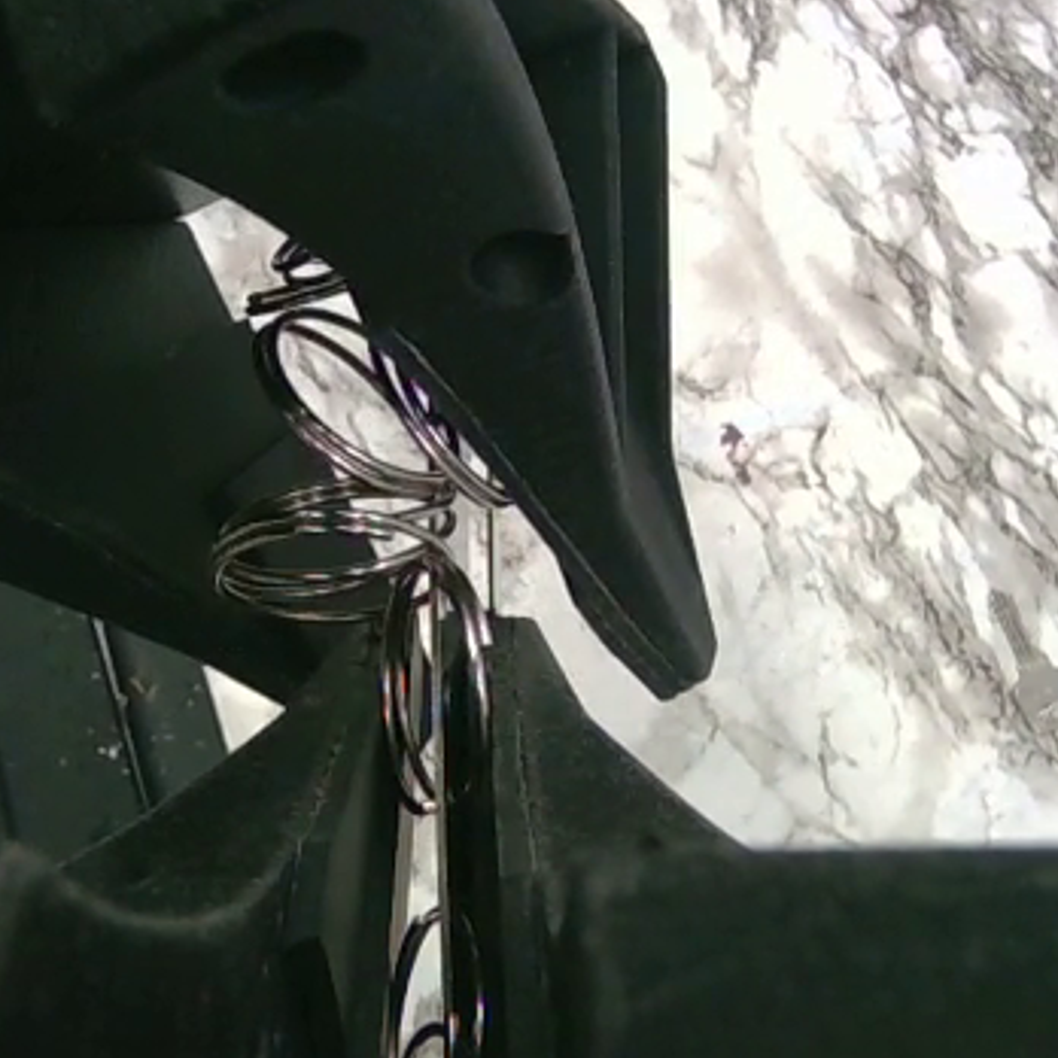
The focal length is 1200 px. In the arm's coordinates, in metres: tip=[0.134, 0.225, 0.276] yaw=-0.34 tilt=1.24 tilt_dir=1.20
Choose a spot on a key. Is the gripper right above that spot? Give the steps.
Key: pixel (1044, 685)
Going straight down, the gripper lands at: (439, 829)
Error right in the picture ≈ 0.216 m
Error up in the picture ≈ 0.047 m
Picture right, in the arm's axes = (cos(yaw), sin(yaw)) = (cos(-0.34), sin(-0.34)) = (0.943, -0.333)
Picture up, in the arm's axes = (-sin(yaw), cos(yaw)) = (0.333, 0.943)
Move = error right * picture right + error up * picture up = 0.216 * (0.943, -0.333) + 0.047 * (0.333, 0.943) = (0.219, -0.028) m
New position = tip + move = (0.134, 0.225) + (0.219, -0.028) = (0.353, 0.197) m
Length of the move = sqrt(0.219^2 + (-0.028)^2) = 0.221 m
Lined up (within 0.02 m)? 0.221 >= 0.02, so no
